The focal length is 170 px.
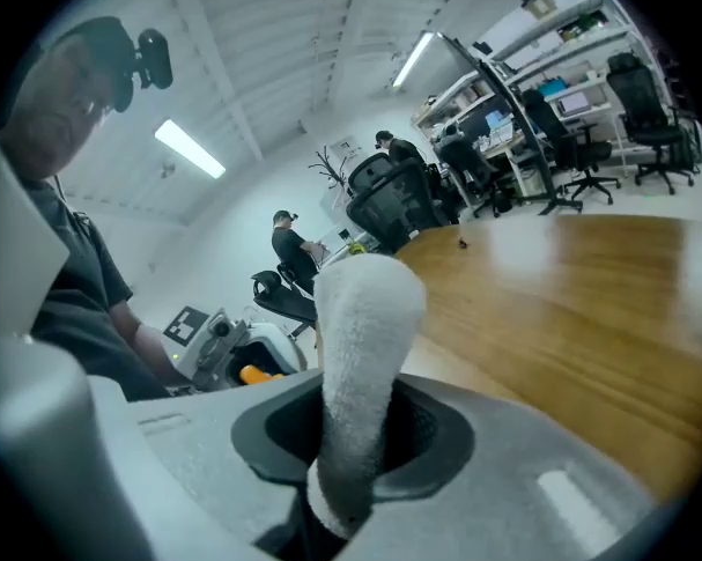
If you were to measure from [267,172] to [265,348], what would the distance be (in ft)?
10.39

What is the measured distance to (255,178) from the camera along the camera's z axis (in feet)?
7.94

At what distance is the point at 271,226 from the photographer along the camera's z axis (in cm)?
256.8

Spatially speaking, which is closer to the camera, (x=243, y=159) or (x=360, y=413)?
(x=360, y=413)

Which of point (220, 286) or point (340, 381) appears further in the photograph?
point (220, 286)

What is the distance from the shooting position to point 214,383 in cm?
14.5

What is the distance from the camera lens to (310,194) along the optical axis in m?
2.61

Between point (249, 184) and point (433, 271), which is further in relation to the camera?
point (249, 184)

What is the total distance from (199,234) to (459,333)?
3.48 metres

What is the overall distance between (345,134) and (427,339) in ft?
11.08

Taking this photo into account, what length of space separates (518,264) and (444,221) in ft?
3.12

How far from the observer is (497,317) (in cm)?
21.0

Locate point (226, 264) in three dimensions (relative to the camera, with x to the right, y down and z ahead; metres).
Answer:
(-2.013, -0.261, 2.488)

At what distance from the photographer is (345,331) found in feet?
0.25

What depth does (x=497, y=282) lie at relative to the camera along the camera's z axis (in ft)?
0.83

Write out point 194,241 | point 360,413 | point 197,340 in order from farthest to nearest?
point 194,241, point 197,340, point 360,413

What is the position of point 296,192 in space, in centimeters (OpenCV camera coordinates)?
(-87.1, -140.1, 256.7)

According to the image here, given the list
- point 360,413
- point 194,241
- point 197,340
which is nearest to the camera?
point 360,413

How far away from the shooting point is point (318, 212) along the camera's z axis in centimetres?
267.0

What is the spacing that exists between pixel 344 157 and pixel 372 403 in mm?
3177

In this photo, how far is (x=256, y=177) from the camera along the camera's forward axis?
242.1cm

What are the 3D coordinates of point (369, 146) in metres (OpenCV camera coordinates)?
(0.303, -2.285, 2.545)

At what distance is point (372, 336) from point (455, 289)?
0.32 meters
